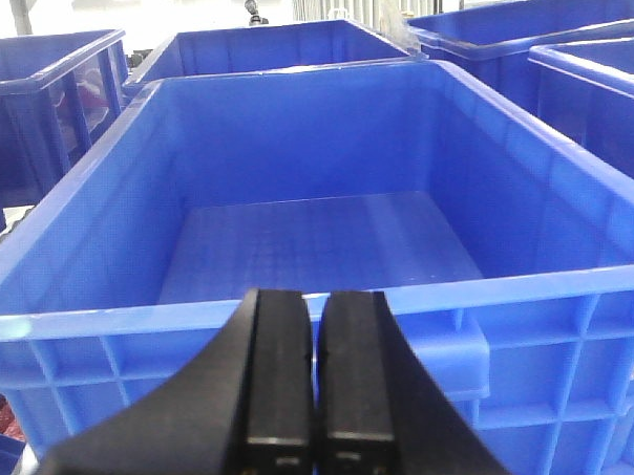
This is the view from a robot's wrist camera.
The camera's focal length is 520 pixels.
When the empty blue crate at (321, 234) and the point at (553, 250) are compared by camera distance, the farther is the empty blue crate at (321, 234).
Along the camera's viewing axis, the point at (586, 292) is 20.5 cm out.
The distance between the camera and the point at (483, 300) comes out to 19.9 cm.
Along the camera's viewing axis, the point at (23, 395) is 21.9 cm out.
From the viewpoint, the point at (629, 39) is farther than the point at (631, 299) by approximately 41.3 cm.
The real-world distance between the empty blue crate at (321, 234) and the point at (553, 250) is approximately 26.8 cm.
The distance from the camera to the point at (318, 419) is 8.2 cm.
